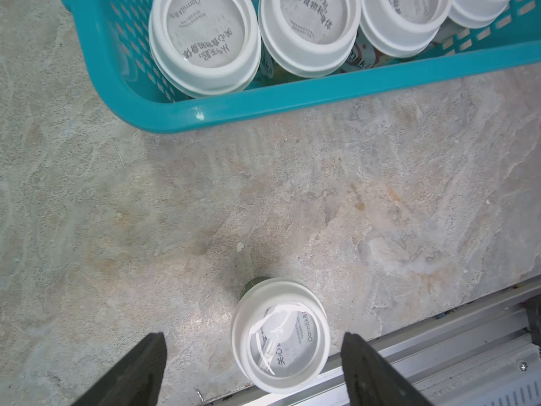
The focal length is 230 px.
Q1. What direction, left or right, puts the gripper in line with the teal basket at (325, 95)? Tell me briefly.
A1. I'd say right.

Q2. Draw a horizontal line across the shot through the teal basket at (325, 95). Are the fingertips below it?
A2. Yes.

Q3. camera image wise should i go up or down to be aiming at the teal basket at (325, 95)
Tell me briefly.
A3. Looks like up.

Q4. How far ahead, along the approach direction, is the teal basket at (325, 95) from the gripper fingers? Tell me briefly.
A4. Still 0.075 m.

